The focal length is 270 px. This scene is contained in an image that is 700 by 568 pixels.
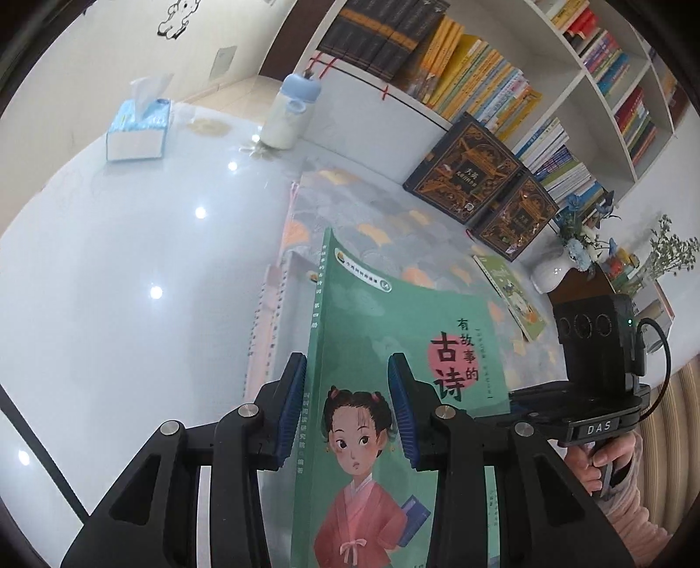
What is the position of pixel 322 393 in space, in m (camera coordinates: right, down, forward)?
(-0.012, 0.050, 0.126)

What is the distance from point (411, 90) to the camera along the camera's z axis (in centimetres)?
44.6

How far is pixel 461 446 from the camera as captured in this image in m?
0.060

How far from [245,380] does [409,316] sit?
0.446 feet

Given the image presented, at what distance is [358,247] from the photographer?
0.348 meters

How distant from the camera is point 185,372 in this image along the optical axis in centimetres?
17.2

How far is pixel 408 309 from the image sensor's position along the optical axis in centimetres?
19.6

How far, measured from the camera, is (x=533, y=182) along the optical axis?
52.0 centimetres

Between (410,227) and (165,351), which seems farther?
(410,227)

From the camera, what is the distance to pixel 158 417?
0.142 meters

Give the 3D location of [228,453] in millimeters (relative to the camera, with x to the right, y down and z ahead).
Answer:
(-31, 43, 56)

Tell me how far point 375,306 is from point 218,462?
5.62 inches

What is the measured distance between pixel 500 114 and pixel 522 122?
66 mm

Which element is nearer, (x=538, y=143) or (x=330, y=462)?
(x=330, y=462)

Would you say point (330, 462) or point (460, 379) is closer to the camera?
point (330, 462)

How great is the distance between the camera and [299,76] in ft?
1.077

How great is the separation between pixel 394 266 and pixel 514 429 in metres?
0.310
